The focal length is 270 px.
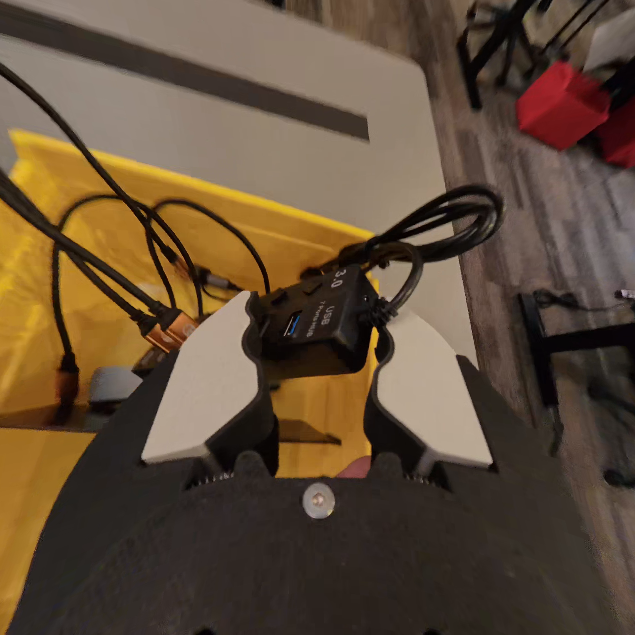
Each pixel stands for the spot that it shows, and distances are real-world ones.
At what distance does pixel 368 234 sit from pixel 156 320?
14.4 centimetres

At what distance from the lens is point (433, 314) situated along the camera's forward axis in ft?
1.050

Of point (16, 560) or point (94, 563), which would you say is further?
point (16, 560)

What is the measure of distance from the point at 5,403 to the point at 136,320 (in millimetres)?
100

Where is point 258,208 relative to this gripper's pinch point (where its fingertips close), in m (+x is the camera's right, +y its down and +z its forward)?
(-0.039, -0.061, 0.029)

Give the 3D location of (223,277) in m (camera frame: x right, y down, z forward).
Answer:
(-0.087, -0.037, 0.245)

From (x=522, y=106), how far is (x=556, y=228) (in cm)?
90.5

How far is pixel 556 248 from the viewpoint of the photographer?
63.12 inches

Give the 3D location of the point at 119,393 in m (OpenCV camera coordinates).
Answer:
(-0.147, 0.056, 0.197)

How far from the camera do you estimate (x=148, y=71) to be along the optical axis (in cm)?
28.6

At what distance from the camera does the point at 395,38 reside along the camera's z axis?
1648 mm

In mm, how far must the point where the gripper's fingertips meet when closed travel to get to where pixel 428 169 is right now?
351

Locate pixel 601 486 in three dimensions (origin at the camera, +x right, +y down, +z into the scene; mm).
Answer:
(1342, 799, 1260)

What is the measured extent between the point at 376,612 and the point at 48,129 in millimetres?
386

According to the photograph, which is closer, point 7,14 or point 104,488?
point 104,488

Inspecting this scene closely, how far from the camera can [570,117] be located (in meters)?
1.682

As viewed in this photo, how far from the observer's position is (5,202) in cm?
9.8

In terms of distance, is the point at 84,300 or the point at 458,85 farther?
the point at 458,85

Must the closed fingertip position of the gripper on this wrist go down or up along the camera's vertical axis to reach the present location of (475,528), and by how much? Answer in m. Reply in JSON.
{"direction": "down", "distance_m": 0.047}

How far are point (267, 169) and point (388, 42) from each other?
2.052m

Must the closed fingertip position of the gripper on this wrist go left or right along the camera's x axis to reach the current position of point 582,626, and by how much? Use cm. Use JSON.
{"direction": "right", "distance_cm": 3.8}

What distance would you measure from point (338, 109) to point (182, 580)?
17.88 inches

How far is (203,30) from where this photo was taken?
0.323m

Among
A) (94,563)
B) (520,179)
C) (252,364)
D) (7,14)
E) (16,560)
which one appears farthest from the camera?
(520,179)

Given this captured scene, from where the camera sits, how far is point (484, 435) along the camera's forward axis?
0.214ft

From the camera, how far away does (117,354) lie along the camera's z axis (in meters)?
0.211

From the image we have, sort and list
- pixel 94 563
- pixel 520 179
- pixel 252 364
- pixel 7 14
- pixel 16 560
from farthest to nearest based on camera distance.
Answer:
pixel 520 179
pixel 7 14
pixel 16 560
pixel 252 364
pixel 94 563
